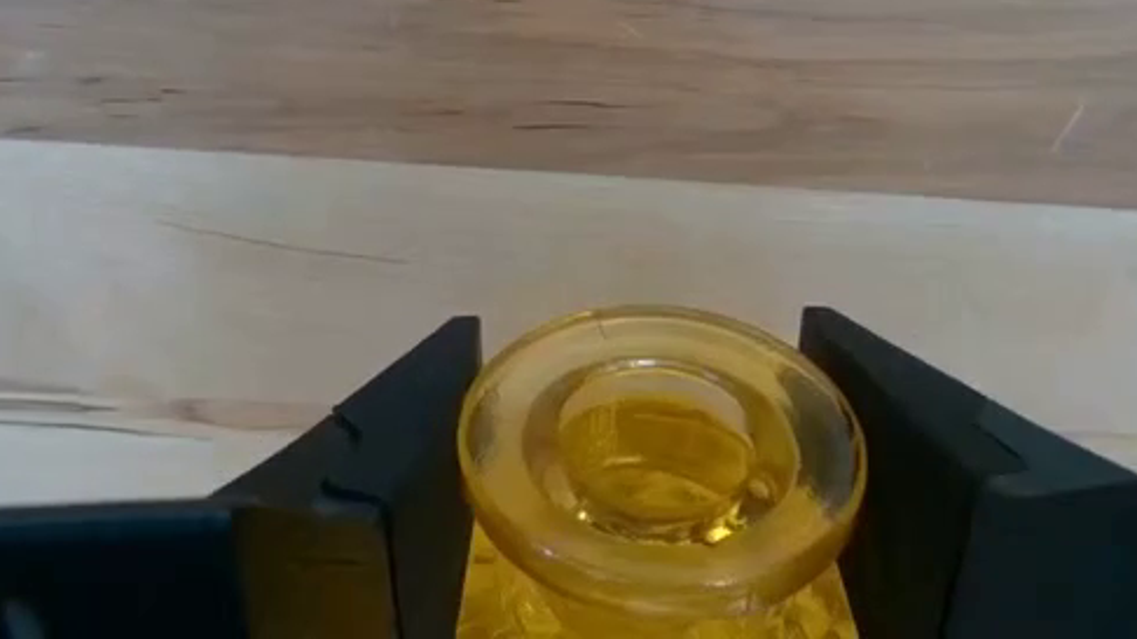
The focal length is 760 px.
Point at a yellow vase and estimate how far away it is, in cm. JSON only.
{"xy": [660, 448], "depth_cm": 8.6}
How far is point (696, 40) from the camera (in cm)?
11.1
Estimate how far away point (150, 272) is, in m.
0.119
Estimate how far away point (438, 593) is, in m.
0.083
